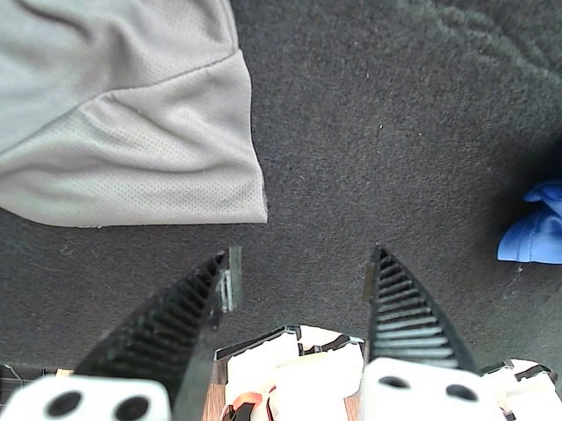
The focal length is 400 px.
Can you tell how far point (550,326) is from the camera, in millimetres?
351 millimetres

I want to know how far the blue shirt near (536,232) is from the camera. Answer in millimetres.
224 millimetres

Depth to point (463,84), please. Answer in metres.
0.184 metres

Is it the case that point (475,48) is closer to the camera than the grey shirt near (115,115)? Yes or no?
No

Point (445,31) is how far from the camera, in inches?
6.5 inches

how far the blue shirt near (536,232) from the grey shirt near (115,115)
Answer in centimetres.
22.4 centimetres

